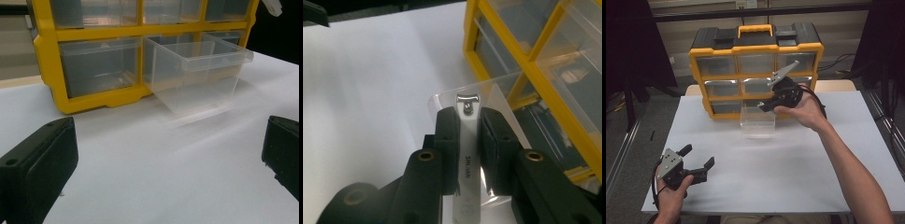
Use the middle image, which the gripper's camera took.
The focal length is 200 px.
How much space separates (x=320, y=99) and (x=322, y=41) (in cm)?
13.1

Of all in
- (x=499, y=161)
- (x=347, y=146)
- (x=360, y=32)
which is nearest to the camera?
(x=499, y=161)

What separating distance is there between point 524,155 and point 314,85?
1.175 ft

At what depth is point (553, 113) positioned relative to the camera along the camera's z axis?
19.9cm

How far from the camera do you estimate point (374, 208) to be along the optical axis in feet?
0.174

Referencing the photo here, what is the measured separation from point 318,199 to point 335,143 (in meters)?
0.072

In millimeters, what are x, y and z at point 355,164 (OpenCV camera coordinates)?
(-130, 69, 266)

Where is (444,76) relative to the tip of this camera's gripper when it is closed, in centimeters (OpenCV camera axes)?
(-2.1, -6.8, 23.5)

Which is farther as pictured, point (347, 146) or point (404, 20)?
point (404, 20)

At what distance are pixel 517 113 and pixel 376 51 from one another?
0.881ft

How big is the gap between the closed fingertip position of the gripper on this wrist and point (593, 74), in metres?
0.123

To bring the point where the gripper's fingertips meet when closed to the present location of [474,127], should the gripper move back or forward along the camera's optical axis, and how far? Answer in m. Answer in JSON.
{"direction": "back", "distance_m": 0.029}

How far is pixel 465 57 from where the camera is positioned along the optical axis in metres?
0.358

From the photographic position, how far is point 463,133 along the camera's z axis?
0.276ft

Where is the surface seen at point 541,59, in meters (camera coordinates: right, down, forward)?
(0.090, -0.052, 0.205)

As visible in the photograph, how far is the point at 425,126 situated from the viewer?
0.300 m

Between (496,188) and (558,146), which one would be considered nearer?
(496,188)

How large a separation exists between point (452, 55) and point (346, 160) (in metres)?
0.244

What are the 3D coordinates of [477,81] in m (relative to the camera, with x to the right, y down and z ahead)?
(0.042, -0.052, 0.346)

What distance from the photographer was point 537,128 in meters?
0.283

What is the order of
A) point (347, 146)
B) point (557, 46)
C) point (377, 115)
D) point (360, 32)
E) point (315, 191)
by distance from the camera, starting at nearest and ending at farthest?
point (557, 46), point (315, 191), point (347, 146), point (377, 115), point (360, 32)

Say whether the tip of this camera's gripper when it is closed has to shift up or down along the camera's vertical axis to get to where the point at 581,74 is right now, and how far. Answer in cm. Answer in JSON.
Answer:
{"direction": "up", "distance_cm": 4.0}

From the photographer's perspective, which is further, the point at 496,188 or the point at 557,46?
the point at 557,46

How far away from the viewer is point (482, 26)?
277 mm

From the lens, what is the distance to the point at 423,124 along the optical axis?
0.301 m

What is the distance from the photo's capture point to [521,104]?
293mm

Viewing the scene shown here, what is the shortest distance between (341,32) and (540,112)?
0.385 meters
